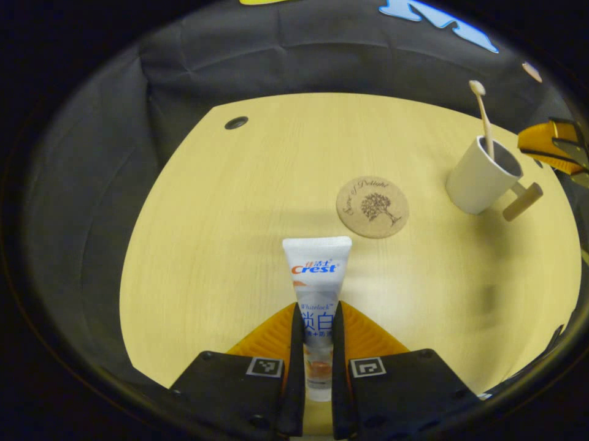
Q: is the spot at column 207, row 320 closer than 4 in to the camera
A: No
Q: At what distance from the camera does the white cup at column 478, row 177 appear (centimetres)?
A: Depth: 15.9 cm.
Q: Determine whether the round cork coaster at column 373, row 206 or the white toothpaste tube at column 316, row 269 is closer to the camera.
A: Closer: the white toothpaste tube
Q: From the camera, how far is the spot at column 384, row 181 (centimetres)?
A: 27.0 cm, roughly.
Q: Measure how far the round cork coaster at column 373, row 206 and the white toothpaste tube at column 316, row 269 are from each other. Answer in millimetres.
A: Just about 175 mm.
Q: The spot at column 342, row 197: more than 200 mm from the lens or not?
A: Yes
